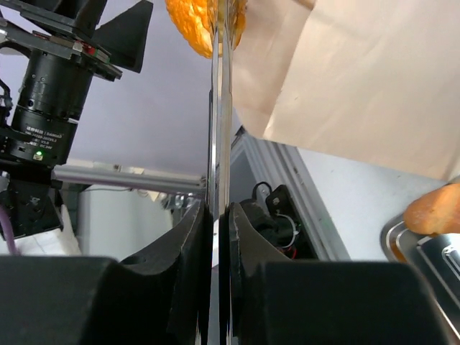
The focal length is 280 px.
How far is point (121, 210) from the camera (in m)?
2.629
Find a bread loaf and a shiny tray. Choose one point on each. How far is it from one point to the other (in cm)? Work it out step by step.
Bread loaf: pixel (433, 213), depth ≈ 34.4 cm
Shiny tray: pixel (435, 255), depth ≈ 36.8 cm
Difference in the image plane ≈ 6.2 cm
Depth difference = 36.8 - 34.4 = 2.4 cm
Total distance = √(difference in the image plane² + depth difference²) = √(6.2² + 2.4²) = 6.6 cm
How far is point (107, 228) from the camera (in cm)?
246.8
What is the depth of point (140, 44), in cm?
33.0
